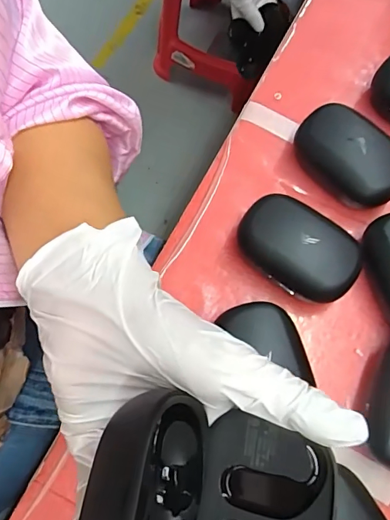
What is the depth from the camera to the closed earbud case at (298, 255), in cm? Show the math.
Edge pixels: (247, 210), (352, 286)
Real size parallel to the image plane ≈ 9.2 cm
Apparent size = √((352 - 247)² + (286 - 210)²) = 130 px
Focal length ≈ 430 px
Distance = focal length × real size / apparent size = 430 × 9.2 / 130 = 30.4 cm
